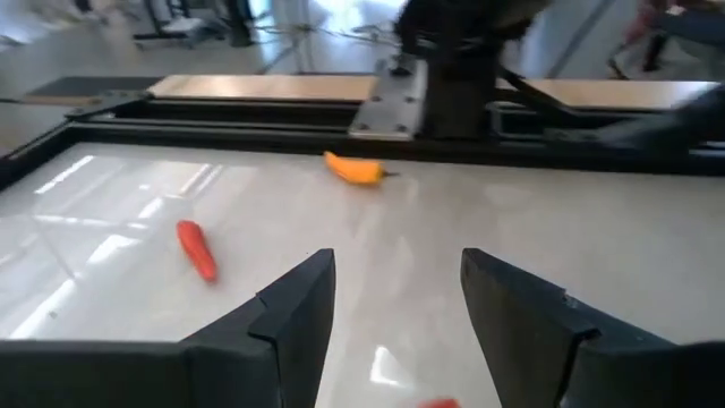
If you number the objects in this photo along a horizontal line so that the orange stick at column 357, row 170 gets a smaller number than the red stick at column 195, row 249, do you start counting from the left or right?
Right
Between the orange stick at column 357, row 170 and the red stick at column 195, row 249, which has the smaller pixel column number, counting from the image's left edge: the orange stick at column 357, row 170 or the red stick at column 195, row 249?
The red stick
